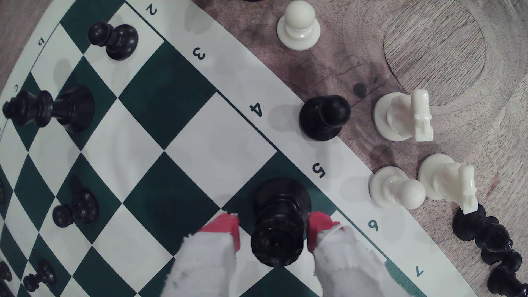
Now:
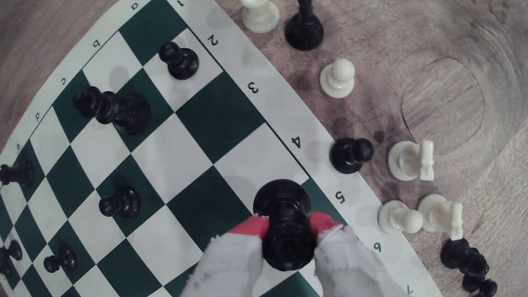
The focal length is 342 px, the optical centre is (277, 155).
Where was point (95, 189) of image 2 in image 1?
[55, 196]
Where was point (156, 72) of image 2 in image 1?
[96, 57]
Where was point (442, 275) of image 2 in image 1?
[456, 249]
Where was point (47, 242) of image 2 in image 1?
[28, 258]
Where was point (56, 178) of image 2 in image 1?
[21, 190]
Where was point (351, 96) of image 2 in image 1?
[319, 45]
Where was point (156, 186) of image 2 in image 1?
[110, 185]
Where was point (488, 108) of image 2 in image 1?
[489, 47]
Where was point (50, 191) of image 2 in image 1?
[19, 205]
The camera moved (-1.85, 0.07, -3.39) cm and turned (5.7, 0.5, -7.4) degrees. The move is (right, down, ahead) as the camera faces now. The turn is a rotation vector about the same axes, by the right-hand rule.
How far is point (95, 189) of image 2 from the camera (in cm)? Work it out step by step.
In image 1: (55, 196)
Lens distortion: too large to triangulate
Estimated depth ≈ 18.7 cm
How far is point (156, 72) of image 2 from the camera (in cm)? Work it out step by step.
In image 1: (96, 57)
Lens distortion: too large to triangulate
Estimated depth ≈ 18.6 cm
